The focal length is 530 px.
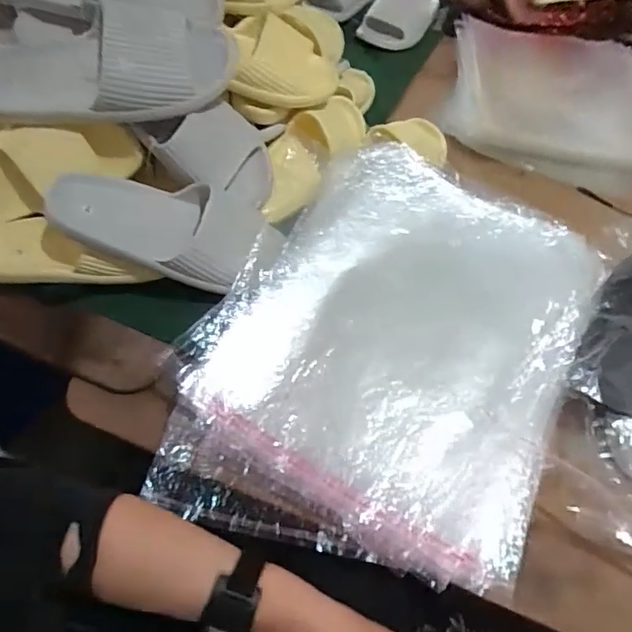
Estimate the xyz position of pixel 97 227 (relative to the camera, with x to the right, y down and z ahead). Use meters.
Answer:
(-0.228, -0.093, 0.551)

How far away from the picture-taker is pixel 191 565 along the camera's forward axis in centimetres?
38.8

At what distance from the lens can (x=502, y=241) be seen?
2.029 feet

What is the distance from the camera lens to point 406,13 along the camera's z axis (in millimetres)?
977

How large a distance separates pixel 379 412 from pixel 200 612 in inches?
8.75

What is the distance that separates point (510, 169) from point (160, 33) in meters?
0.530

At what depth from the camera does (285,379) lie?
52.5cm

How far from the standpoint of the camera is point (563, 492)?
46.6 cm

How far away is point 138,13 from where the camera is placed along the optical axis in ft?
1.856

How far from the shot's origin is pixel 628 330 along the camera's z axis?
488 millimetres

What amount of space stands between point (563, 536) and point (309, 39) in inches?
25.36

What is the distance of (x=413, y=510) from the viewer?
0.461 m

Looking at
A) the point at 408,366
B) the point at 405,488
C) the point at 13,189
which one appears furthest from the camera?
the point at 13,189

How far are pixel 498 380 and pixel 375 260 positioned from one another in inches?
7.42

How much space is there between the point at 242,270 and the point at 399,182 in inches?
8.68

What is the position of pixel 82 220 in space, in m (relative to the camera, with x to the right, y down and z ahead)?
(-0.242, -0.099, 0.548)

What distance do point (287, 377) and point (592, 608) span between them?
339mm

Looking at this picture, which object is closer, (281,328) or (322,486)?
(322,486)

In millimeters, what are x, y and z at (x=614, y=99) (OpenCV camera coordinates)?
(486, -352, 840)

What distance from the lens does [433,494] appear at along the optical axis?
46.6cm

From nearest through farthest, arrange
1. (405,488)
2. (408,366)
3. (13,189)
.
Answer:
(405,488) < (408,366) < (13,189)

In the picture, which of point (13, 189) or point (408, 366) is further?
point (13, 189)
